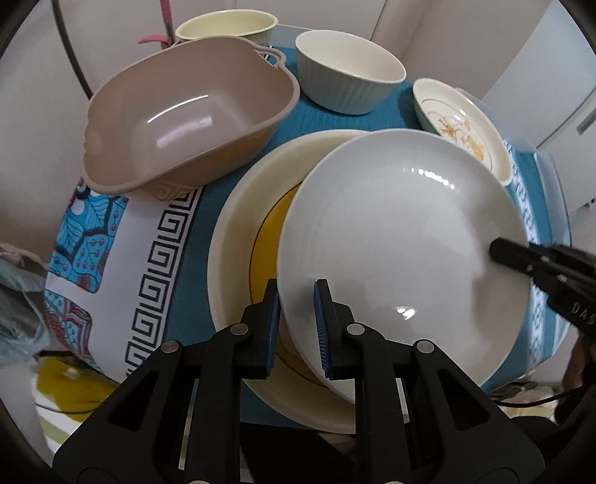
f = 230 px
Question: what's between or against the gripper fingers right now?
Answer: The gripper's two fingers are at the left rim of a large plain white plate.

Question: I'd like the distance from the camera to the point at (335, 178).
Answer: Approx. 5.6 inches

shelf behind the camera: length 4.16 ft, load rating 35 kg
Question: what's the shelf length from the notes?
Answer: 4.16 ft

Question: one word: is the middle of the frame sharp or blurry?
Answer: Sharp

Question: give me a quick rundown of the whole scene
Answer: A table with a blue and white patterned cloth holds several dishes, including a large white plate over a cream one with a yellow centre. A brownish basin, two light bowls and a small dish with a floral design sit toward the back. A second black gripper reaches in from the right to the white plate's edge.

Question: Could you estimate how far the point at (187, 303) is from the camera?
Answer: Approx. 6.1 inches

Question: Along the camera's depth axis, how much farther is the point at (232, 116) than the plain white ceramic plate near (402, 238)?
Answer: Approx. 2.4 inches

